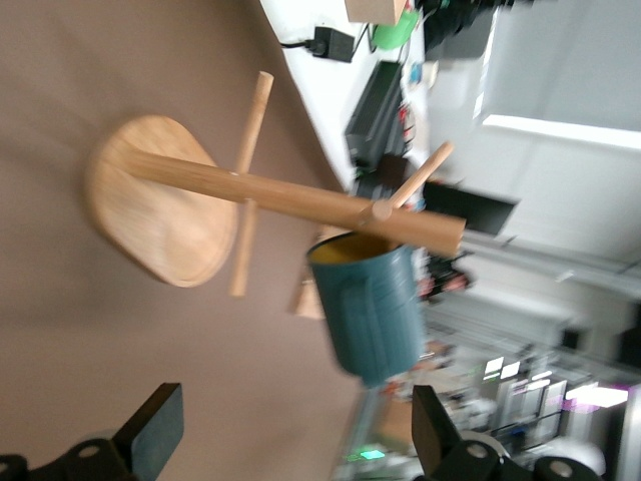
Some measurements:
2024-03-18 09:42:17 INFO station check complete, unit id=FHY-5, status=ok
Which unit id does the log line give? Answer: The unit id in the log line is FHY-5.
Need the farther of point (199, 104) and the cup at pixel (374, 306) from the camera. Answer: point (199, 104)
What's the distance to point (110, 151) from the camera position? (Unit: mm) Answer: 320
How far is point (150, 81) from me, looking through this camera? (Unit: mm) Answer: 348
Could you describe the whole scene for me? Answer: A wooden mug tree with a round base stands on a brown tabletop, with a blue-green mug on one of its pegs, and the view is turned sideways. Two dark gripper fingers reach in from the edge of the picture. Behind the table is a blurry, cluttered indoor workspace with a white surface, electronics and bright ceiling lights.
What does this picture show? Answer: It shows a sideways view of a blue-green mug on a wooden mug tree, with a gripper's dark fingers at the edge and a busy workspace behind.
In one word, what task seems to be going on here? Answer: Mug-handling
